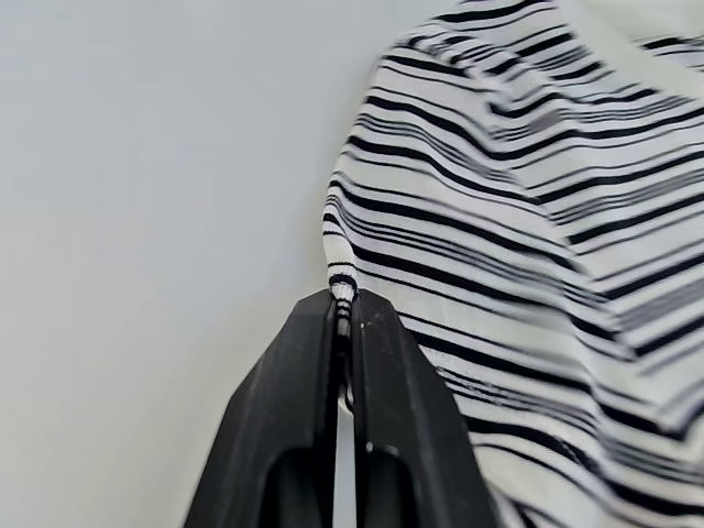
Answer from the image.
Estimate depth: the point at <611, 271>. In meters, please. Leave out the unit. 0.131
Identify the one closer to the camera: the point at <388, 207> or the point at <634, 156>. point at <388, 207>
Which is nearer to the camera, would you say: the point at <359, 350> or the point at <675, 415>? point at <359, 350>
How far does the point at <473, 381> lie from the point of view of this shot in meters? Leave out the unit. 0.105
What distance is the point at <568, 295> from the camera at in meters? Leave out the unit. 0.126
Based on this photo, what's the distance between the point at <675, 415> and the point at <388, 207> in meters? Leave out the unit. 0.119
